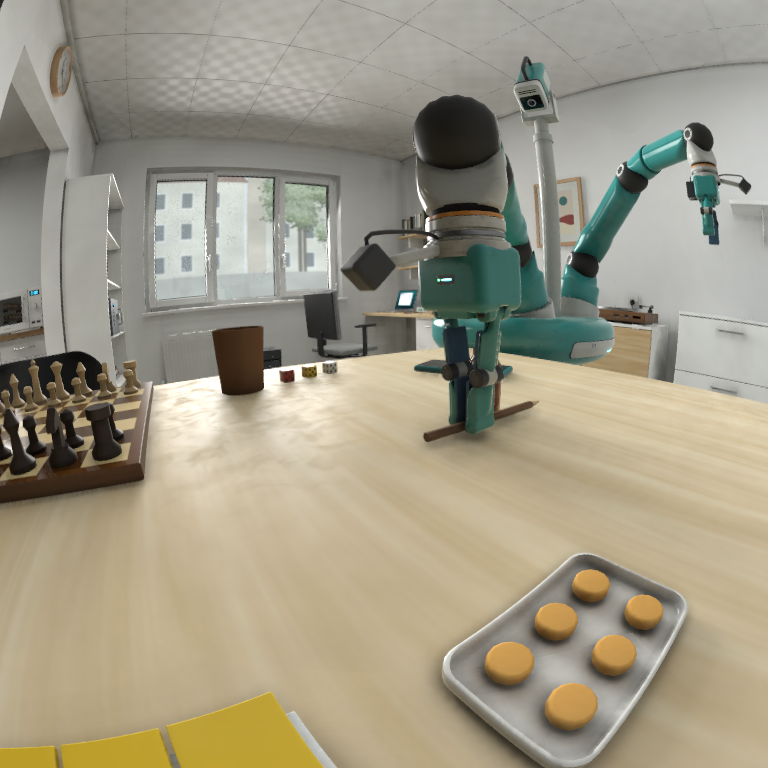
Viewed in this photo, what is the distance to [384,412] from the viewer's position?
0.376 m

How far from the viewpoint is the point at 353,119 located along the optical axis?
263.8cm

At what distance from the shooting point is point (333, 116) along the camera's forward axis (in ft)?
8.386

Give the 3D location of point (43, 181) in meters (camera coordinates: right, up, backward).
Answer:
(-2.918, 1.736, -1.825)

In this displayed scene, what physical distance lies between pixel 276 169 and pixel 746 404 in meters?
3.751

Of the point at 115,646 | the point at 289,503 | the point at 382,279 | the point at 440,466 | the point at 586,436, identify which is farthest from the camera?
the point at 586,436

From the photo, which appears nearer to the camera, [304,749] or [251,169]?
[304,749]

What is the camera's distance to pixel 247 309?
124.96 inches

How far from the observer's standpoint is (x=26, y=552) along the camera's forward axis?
119 mm

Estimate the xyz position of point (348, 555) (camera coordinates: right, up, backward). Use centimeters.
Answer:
(-1.7, -8.0, -15.8)

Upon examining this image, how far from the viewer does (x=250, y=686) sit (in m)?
0.085

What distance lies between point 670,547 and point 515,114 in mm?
3392

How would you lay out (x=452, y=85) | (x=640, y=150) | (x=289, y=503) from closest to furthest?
(x=289, y=503) → (x=640, y=150) → (x=452, y=85)

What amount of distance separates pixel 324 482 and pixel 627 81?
304.1 centimetres

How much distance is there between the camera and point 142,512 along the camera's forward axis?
0.180 m

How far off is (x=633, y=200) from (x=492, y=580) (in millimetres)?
1068

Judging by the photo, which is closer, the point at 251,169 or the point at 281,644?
the point at 281,644

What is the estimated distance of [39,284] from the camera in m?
2.038

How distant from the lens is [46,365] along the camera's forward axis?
1.897 ft

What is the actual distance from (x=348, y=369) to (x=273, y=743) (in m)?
0.572

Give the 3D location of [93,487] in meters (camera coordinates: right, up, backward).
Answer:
(-0.207, -0.074, -0.197)

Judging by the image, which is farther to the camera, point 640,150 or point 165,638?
point 640,150

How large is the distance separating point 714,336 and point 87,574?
208.4 centimetres
